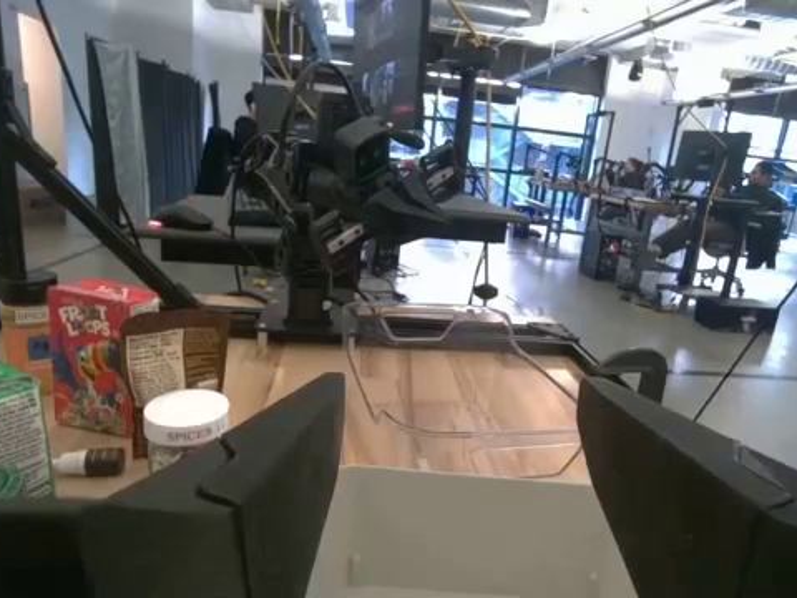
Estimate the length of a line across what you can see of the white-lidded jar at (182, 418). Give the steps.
Actual size ≈ 4.5 cm
Opposite edges: (147, 439), (222, 396)
Size in pixels = √((222 − 147)² + (439 − 396)²) = 86 px
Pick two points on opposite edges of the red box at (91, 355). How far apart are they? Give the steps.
Actual size ≈ 12.5 cm
Opposite edges: (78, 425), (107, 280)
Size in pixels = √((107 − 78)² + (425 − 280)²) = 148 px
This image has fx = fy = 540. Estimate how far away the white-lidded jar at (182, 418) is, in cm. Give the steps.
Distance = focal length × actual size / size in pixels = 540 × 4.5 / 86 = 28.3 cm
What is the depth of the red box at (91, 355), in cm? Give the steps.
Distance = focal length × actual size / size in pixels = 540 × 12.5 / 148 = 45.6 cm
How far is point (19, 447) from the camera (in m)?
0.279
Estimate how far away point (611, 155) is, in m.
4.920
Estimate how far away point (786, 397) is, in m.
2.907
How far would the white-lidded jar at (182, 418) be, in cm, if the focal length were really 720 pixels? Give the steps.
Distance = focal length × actual size / size in pixels = 720 × 4.5 / 86 = 37.7 cm
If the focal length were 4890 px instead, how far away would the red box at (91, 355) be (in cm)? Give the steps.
Distance = focal length × actual size / size in pixels = 4890 × 12.5 / 148 = 413.0 cm
